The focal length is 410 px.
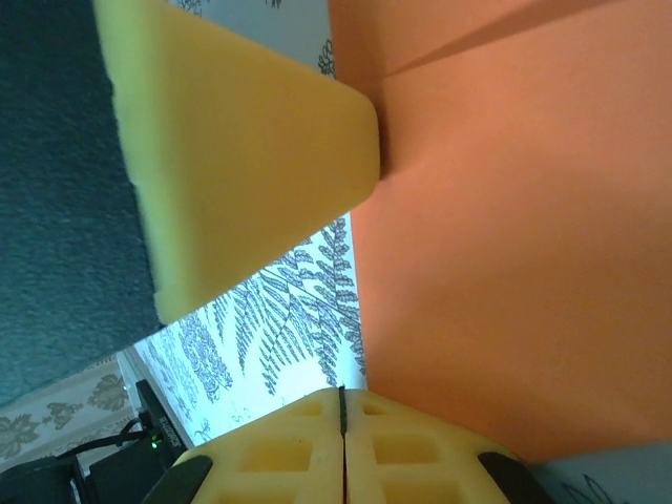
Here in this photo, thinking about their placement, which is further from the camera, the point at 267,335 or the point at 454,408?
the point at 267,335

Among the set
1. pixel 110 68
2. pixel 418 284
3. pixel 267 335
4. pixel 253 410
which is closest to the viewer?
pixel 110 68

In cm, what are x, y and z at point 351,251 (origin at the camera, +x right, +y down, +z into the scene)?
(0.2, 0.0, 8.3)

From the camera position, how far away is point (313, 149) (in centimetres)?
5.6

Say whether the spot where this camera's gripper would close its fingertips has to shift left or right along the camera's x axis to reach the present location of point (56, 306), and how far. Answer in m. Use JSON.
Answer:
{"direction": "left", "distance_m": 0.031}

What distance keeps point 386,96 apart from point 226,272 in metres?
0.038

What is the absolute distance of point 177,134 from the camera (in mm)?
42

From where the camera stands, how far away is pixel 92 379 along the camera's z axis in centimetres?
61.8

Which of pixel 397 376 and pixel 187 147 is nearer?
pixel 187 147

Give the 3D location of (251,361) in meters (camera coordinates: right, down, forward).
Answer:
(-0.032, 0.040, 0.149)

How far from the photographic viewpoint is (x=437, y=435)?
0.224ft

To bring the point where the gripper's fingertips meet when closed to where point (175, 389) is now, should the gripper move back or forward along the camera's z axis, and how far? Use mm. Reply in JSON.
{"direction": "forward", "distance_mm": 203}

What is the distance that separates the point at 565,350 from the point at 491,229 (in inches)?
0.71

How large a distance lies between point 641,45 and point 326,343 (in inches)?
3.25

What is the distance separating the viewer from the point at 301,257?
0.099 m

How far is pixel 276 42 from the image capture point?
8.3cm

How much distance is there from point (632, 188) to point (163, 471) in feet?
1.298

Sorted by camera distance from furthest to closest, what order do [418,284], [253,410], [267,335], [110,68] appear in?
[253,410] > [267,335] > [418,284] > [110,68]

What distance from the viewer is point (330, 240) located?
3.47 inches

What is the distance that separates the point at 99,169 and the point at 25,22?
1.4 cm

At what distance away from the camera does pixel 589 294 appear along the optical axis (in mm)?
48

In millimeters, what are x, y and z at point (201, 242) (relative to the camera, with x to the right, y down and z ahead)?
(-15, -1, 45)

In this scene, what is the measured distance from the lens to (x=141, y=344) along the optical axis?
37.7 centimetres

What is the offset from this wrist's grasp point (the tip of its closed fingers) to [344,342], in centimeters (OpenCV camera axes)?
(0.0, -1.5, 0.1)

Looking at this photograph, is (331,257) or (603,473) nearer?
(603,473)

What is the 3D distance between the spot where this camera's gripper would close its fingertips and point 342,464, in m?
0.033

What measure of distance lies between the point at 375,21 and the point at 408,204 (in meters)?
0.028
